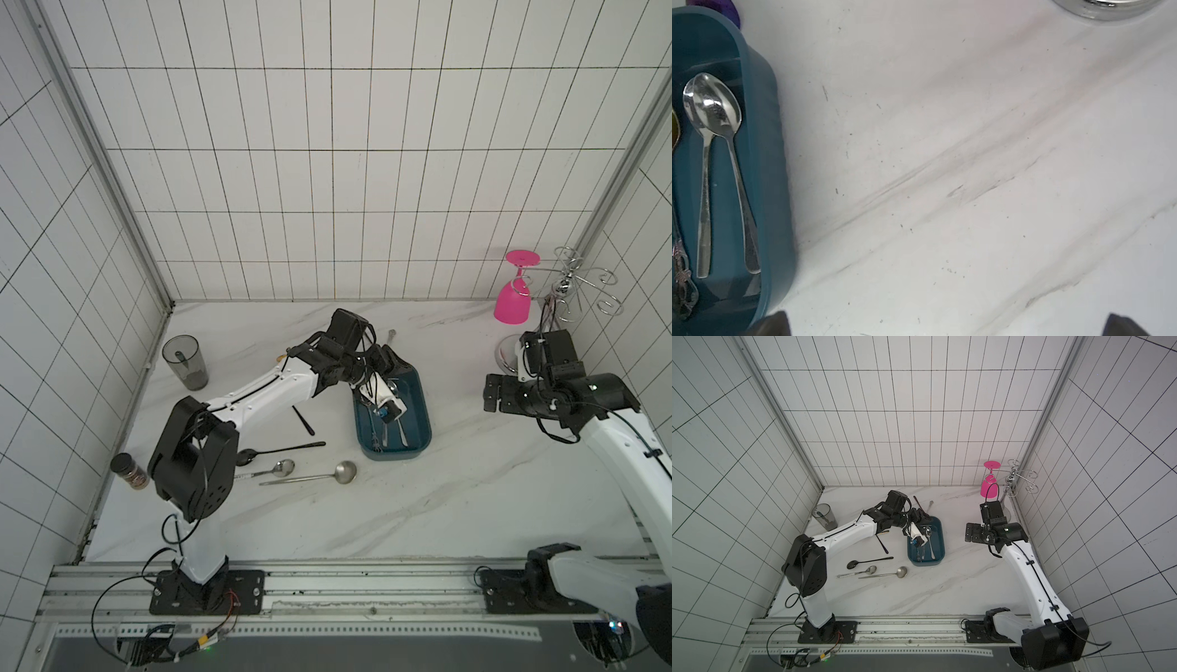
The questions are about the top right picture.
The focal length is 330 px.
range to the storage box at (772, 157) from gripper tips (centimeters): 23
